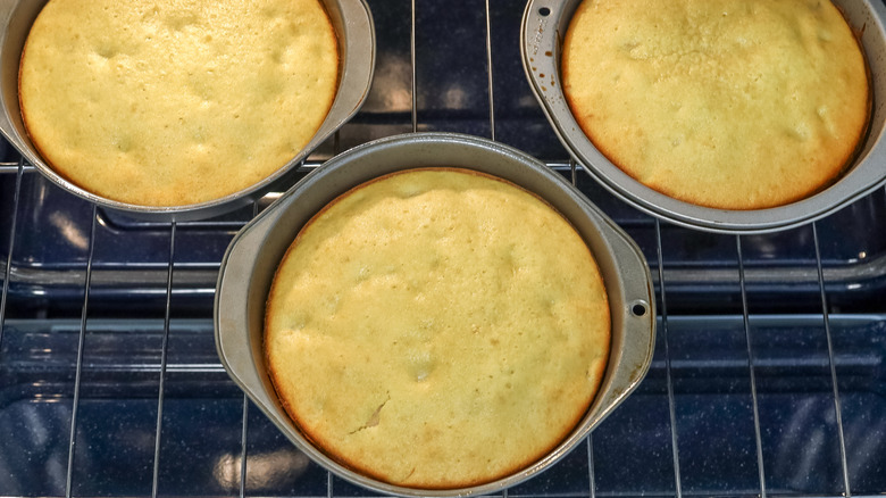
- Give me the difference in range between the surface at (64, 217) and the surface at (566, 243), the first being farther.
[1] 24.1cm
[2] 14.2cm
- [2]
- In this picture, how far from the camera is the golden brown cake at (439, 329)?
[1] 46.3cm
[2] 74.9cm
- [2]
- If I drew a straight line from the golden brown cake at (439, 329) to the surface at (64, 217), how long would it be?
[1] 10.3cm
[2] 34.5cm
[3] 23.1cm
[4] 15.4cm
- [2]
